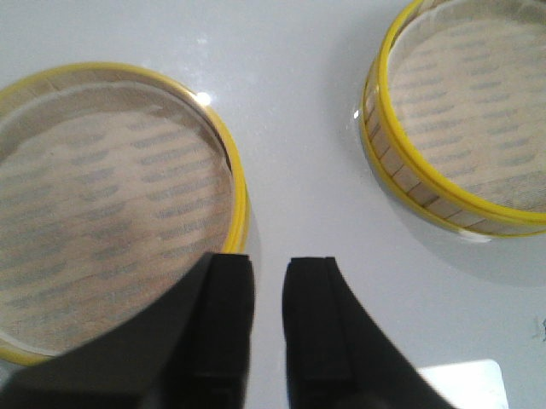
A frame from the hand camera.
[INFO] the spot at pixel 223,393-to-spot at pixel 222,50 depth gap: 32.5 centimetres.
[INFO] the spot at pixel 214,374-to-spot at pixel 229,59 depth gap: 32.2 centimetres.
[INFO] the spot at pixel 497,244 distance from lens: 34.6 centimetres.
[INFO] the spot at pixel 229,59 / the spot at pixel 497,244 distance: 28.5 centimetres.
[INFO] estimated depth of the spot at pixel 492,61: 36.4 centimetres.
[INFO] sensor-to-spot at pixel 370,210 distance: 35.3 centimetres.
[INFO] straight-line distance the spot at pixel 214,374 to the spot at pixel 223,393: 0.4 centimetres.
